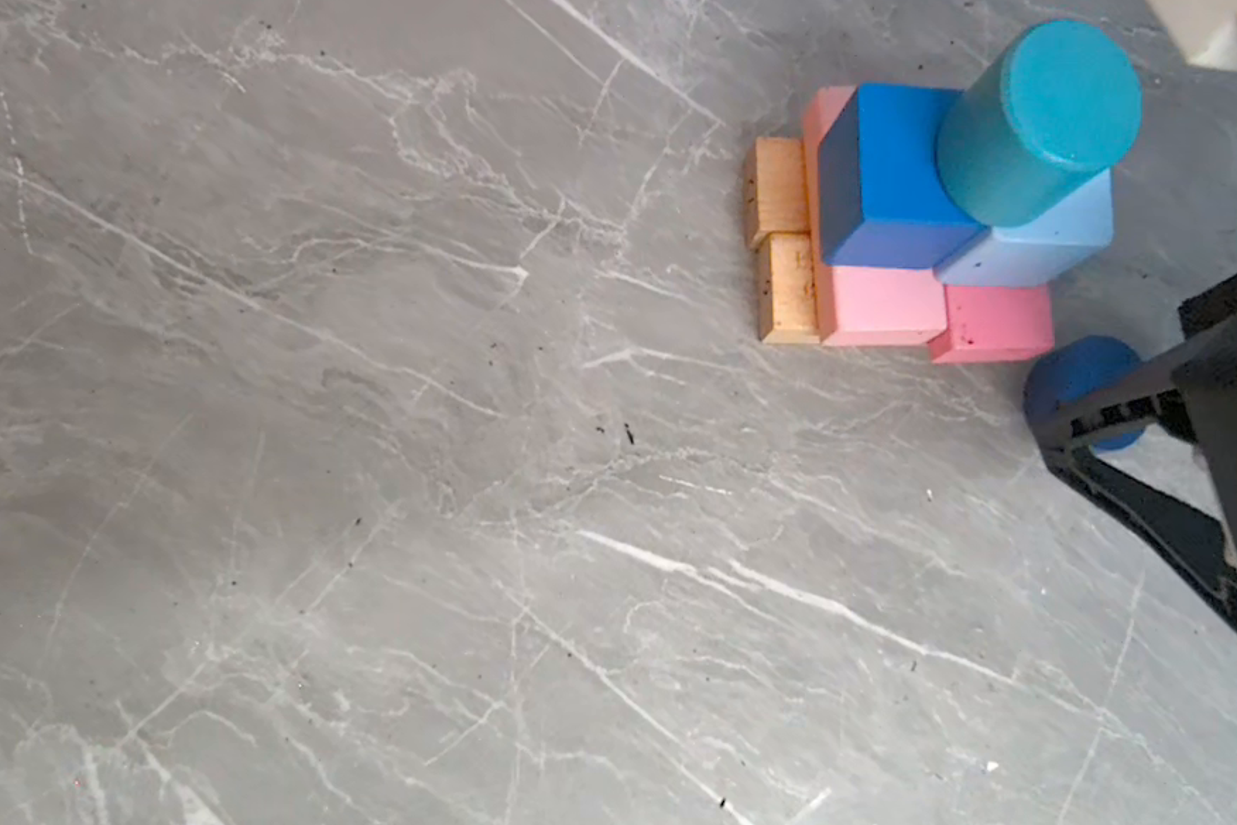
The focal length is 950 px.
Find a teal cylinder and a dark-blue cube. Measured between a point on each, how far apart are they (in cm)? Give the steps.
Teal cylinder: at (1047, 117), depth ≈ 18.1 cm
Dark-blue cube: at (886, 216), depth ≈ 20.7 cm
Gap in the image plane ≈ 2.7 cm
Depth gap = 20.7 - 18.1 = 2.6 cm
Total distance = √(gap in the image plane² + depth gap²) = √(2.7² + 2.6²) = 3.7 cm
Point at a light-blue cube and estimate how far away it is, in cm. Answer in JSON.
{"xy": [1027, 252], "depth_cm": 21.5}
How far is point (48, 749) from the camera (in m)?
0.223
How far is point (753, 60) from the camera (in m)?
0.273
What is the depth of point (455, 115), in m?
0.257
